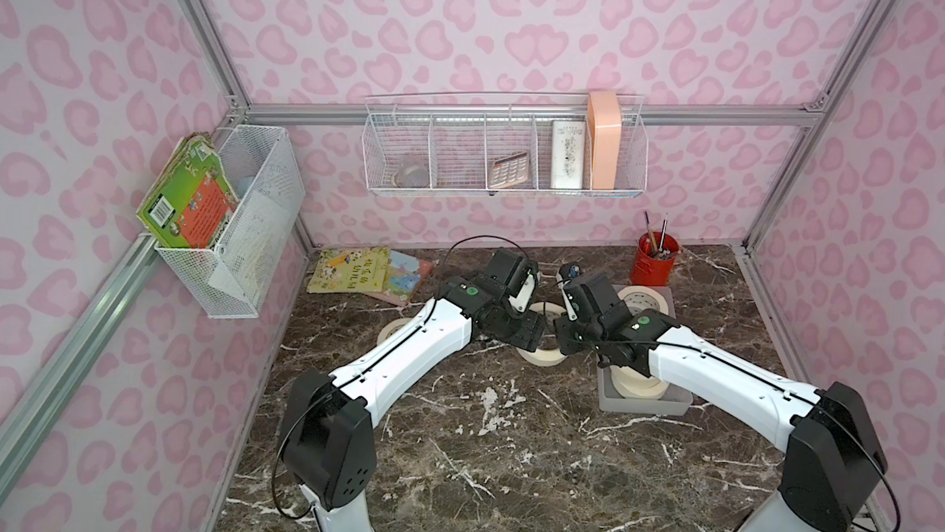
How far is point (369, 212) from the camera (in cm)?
120.0
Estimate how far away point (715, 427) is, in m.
0.914
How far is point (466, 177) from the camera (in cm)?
113.1
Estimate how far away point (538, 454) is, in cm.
88.4
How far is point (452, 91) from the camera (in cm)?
96.0
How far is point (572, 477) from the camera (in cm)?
85.7
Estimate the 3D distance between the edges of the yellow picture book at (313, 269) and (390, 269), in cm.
20.2
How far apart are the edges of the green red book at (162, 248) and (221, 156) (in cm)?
18.8
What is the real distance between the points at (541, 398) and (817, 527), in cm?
54.1
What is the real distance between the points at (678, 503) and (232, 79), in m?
1.150
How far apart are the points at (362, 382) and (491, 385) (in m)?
0.515
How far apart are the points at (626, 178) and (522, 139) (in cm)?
24.7
